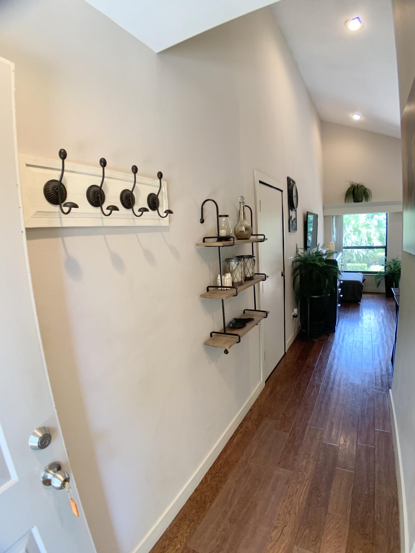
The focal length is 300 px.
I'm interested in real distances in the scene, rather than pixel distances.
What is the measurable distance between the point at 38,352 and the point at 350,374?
10.0 feet

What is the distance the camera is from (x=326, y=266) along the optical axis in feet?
12.3

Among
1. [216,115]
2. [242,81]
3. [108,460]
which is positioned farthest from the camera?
[242,81]

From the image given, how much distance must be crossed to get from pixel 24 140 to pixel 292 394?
268 cm

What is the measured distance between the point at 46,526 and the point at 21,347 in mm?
484

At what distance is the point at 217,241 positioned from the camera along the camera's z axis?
174 cm

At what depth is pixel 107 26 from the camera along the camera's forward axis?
114 cm

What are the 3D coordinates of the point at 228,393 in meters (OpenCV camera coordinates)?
(0.15, 0.84, 2.14)

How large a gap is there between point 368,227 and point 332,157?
1784 millimetres

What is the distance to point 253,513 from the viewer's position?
1602mm

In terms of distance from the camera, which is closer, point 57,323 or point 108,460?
point 57,323

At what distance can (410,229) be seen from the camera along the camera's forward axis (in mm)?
1662

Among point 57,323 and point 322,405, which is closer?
point 57,323

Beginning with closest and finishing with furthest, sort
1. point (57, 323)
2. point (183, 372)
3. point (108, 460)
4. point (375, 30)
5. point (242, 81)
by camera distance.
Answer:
1. point (57, 323)
2. point (108, 460)
3. point (183, 372)
4. point (242, 81)
5. point (375, 30)

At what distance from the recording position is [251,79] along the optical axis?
2.49 meters

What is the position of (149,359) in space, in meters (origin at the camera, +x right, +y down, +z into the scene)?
(-0.27, 0.39, 1.39)

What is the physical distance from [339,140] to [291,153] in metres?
3.65

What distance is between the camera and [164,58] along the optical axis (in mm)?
1458

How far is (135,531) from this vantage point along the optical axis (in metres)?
1.32

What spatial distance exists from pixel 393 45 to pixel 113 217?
3827mm

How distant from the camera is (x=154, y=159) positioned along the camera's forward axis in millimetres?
1390

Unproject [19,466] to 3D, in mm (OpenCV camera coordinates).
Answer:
(-465, 469, 736)

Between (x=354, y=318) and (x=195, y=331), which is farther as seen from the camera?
(x=354, y=318)
